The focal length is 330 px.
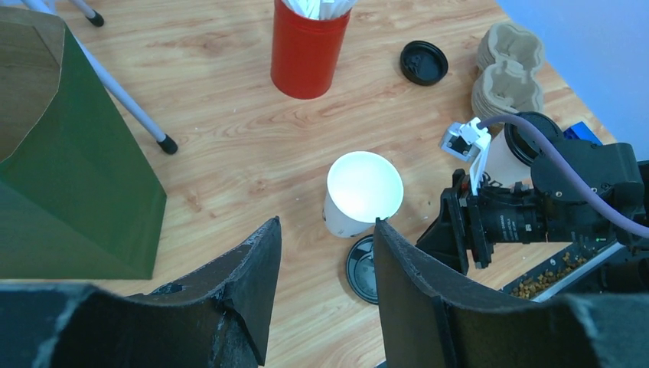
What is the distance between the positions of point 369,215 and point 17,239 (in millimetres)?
309

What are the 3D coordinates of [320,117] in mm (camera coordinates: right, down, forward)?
(-17, -113, 540)

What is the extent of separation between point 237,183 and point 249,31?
300 mm

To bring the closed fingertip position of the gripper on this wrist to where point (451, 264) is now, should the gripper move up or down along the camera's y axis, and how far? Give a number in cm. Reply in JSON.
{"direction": "down", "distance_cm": 7.0}

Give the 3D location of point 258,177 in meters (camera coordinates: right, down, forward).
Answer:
(-0.103, -0.014, 0.475)

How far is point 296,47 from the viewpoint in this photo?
0.456m

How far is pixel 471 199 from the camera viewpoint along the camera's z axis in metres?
0.336

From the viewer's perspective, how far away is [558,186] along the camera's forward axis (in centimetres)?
26.2

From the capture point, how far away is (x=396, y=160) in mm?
534

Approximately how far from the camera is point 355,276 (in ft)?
1.414

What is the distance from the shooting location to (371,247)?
454 millimetres

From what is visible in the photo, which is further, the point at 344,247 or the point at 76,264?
the point at 344,247

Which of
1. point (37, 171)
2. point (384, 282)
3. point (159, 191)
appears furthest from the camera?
point (159, 191)

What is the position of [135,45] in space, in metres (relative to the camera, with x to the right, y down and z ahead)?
(-0.314, -0.229, 0.529)

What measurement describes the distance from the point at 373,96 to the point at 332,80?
78mm

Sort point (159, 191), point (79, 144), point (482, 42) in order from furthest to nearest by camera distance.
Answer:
1. point (482, 42)
2. point (159, 191)
3. point (79, 144)

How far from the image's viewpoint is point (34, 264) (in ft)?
1.010

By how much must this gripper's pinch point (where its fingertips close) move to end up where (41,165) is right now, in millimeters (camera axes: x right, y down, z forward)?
(-158, -30, 31)

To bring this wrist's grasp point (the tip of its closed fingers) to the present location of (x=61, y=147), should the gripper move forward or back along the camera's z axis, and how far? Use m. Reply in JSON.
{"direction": "forward", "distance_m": 0.046}

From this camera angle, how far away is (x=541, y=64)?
0.577 metres

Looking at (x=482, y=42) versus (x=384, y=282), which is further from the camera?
(x=482, y=42)

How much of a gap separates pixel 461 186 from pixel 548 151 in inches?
4.23

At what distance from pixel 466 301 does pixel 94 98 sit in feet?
0.884

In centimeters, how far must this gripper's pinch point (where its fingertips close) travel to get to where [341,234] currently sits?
29.6

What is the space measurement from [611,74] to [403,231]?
1.936 feet

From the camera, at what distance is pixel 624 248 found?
1.757 feet

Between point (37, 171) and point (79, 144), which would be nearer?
point (37, 171)
